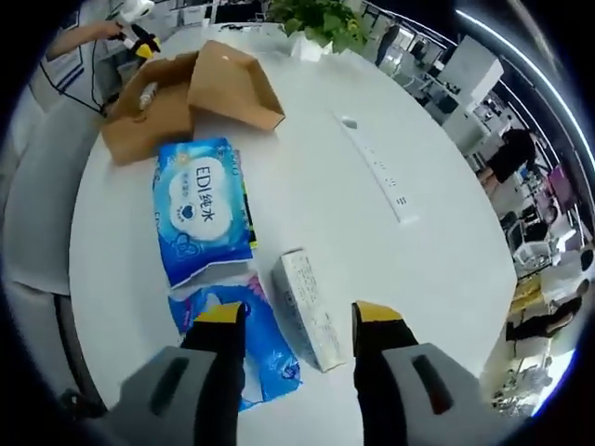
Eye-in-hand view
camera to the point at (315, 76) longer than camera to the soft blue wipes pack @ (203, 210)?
yes
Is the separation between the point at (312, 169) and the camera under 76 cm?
yes
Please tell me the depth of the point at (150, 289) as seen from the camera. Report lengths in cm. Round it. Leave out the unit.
17
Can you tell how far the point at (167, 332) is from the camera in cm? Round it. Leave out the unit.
16
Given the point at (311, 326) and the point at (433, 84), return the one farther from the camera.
point at (433, 84)
